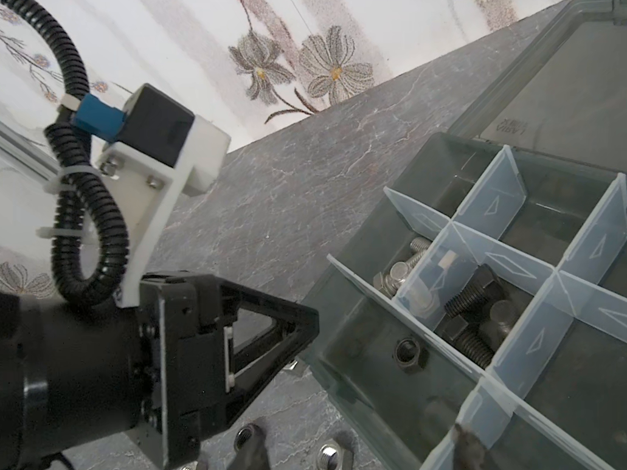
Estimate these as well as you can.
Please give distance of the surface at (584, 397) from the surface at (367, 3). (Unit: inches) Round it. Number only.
18

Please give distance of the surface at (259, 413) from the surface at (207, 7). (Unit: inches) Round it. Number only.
18

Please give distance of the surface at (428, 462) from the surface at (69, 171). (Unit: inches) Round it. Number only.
8

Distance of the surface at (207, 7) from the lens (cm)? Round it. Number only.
54

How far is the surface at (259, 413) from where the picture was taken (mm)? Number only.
345

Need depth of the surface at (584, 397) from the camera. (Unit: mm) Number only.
205

